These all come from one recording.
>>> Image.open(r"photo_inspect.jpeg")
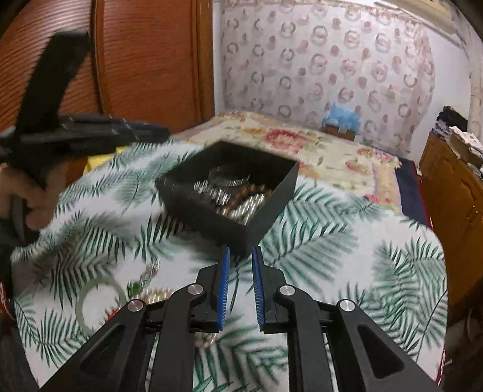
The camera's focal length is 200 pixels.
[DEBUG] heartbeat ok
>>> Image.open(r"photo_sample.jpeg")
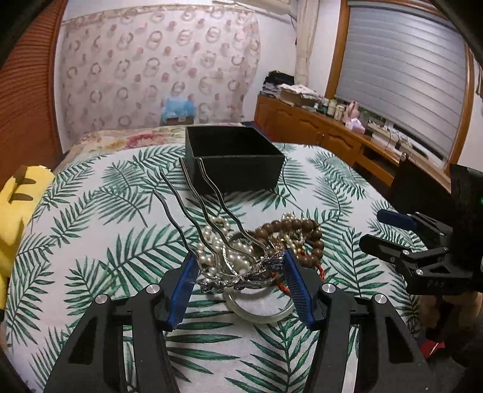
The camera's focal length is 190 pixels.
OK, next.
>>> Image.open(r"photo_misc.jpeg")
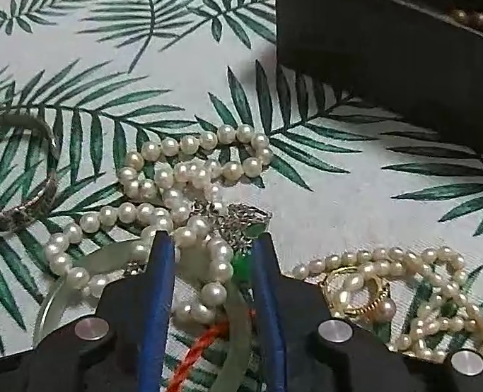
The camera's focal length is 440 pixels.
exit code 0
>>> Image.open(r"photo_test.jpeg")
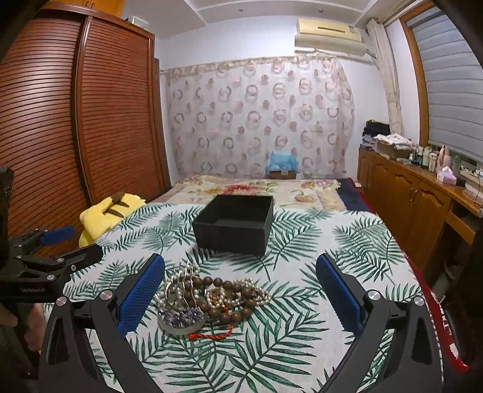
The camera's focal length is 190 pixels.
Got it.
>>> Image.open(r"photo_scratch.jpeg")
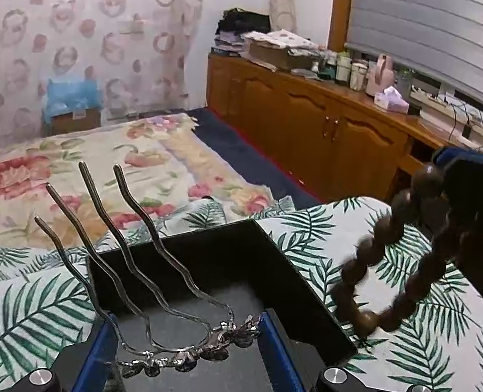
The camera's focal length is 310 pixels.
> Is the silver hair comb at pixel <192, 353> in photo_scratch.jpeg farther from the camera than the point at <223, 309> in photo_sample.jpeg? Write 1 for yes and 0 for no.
0
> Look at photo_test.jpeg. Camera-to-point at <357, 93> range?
161.3 centimetres
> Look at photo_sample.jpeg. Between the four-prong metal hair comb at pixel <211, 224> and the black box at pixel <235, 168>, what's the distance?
7.9 centimetres
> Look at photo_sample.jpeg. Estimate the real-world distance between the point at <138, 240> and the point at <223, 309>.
11.3 centimetres
